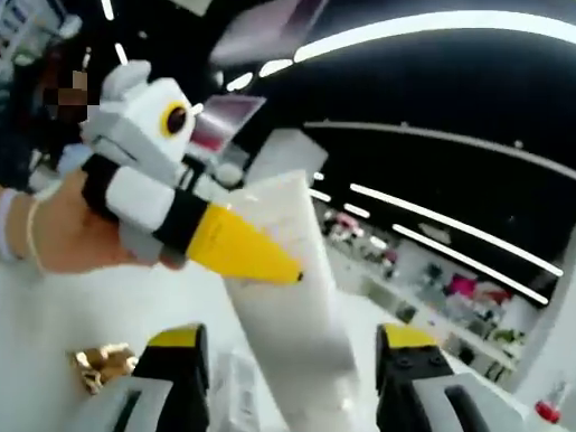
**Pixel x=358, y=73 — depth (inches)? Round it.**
102 in

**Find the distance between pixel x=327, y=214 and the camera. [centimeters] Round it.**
570 cm

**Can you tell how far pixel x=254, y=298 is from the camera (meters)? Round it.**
0.11 m

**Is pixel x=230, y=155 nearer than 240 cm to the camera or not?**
no

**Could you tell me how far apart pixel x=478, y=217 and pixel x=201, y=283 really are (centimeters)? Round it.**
456 cm

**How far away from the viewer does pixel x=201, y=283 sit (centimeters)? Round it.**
35 cm

